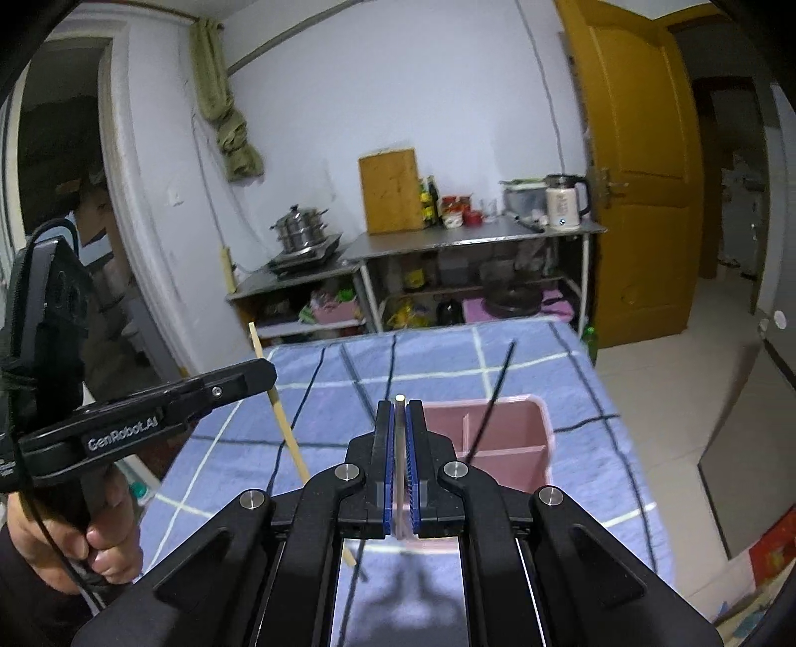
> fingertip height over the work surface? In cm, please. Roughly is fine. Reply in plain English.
To bring its tips level with the work surface, the hand must descend 24 centimeters.
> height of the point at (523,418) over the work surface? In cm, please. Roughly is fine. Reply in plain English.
The point at (523,418) is 11 centimeters above the work surface.
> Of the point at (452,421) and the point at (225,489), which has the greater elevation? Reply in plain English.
The one that's higher is the point at (452,421).
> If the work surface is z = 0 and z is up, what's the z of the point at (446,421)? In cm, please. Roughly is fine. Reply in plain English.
Measured up from the work surface, the point at (446,421) is at 11 centimeters.
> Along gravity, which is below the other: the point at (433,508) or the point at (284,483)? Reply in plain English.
The one that's lower is the point at (284,483).
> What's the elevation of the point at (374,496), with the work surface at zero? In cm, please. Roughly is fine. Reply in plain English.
Measured up from the work surface, the point at (374,496) is at 27 centimeters.
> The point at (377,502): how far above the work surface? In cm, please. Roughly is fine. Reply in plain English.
The point at (377,502) is 27 centimeters above the work surface.
